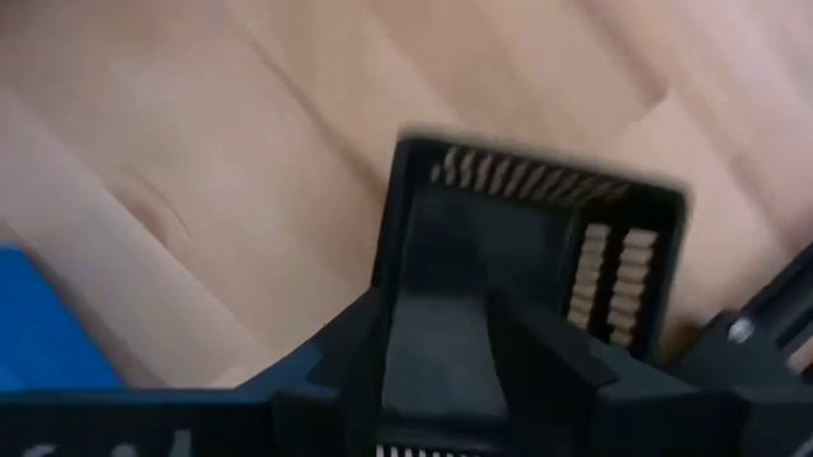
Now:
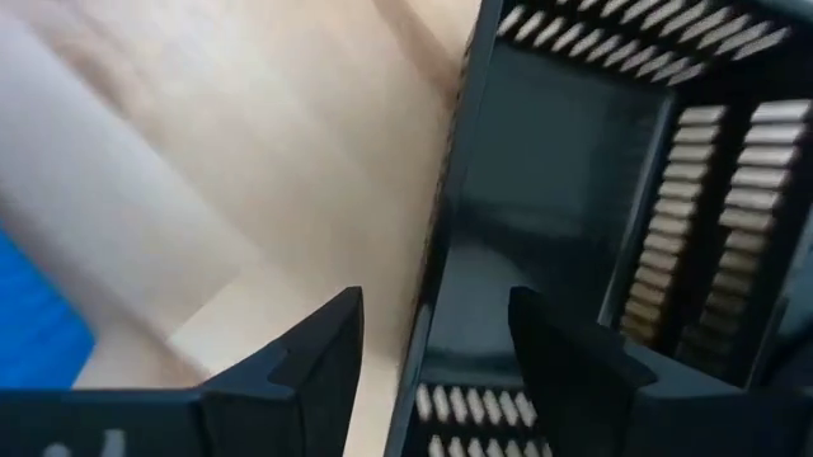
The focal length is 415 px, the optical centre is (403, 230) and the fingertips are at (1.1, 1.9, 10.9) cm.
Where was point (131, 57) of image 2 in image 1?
[171, 205]
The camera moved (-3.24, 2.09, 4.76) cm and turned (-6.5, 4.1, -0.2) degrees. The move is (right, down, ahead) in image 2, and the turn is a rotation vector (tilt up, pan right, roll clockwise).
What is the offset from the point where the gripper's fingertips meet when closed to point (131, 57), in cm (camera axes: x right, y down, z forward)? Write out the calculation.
Match in image 1: (171, 205)
Lens distortion: small
Corrected for the turn = (171, 205) rotated by (6.5, -4.1, 0.2) degrees = (127, 154)
Shift in y = 154 − 57 = 97 px
Pixels from centre = 154 − 230 = -76 px
Depth = (focal length × move down − pixels from centre × move ahead) ÷ shift = (415 × 2.09 − (-76) × 4.76) ÷ 97 = (867.35 − (-361.76)) ÷ 97 = 1229.11 ÷ 97 = 12.7 cm
Right of the camera = (x − centre x) × depth ÷ focal length = (131 − 403) × 12.7 ÷ 415 = -8.3 cm
Down from the camera = (y − centre y) × depth ÷ focal length = (57 − 230) × 12.7 ÷ 415 = -5.3 cm
Offset = (right, down, depth) − fingertips = (-8.3, -5.3, 12.7) − (1.1, 1.9, 10.9) = (-9.4, -7.2, 1.8) cm
Is that point where the fingertips would close? no
